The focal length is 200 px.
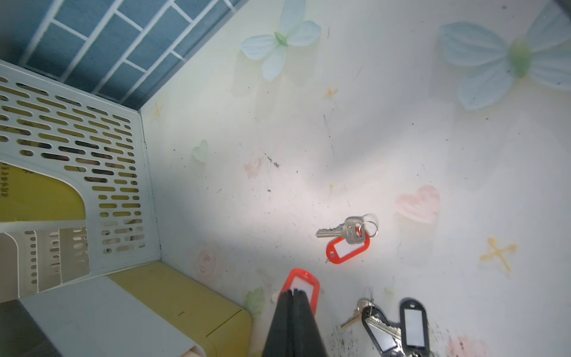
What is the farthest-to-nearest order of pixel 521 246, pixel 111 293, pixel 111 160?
pixel 111 160 → pixel 111 293 → pixel 521 246

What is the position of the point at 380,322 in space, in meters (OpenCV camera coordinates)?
(0.092, 0.128, 0.200)

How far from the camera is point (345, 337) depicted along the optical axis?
213mm

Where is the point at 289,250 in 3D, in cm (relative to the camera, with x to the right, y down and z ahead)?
(0.1, 7.5, 24.6)

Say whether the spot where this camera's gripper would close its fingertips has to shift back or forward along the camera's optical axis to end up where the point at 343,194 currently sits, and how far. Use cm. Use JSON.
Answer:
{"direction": "forward", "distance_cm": 13.0}

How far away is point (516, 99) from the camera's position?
17.3cm

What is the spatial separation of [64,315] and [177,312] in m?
0.099

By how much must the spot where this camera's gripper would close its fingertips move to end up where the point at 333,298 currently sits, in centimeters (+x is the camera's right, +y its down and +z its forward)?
(4.9, 6.6, 12.6)

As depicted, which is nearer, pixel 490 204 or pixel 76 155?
pixel 490 204

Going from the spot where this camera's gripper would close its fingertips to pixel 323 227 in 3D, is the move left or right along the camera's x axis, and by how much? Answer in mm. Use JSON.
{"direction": "right", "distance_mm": 39}

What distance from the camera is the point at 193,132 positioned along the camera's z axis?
0.328m

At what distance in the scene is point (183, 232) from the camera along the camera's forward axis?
0.321 meters

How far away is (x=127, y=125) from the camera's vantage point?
0.355 meters

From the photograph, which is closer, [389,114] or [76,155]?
[389,114]

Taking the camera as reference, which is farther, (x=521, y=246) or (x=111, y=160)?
(x=111, y=160)

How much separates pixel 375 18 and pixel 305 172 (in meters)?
0.180

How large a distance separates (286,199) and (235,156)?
100 millimetres

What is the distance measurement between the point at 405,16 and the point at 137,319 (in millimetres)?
413

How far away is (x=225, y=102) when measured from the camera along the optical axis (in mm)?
305

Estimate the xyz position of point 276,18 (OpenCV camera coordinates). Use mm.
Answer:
(-17, -216, 280)

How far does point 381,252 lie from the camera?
0.675 feet

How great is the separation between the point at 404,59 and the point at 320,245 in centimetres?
20.8

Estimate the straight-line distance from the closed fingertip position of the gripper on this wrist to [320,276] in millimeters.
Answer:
146

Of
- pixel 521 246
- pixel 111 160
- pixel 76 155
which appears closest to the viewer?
pixel 521 246

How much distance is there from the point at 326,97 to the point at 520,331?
26.4 cm

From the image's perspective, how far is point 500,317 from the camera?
0.542 ft

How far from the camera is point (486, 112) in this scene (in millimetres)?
180
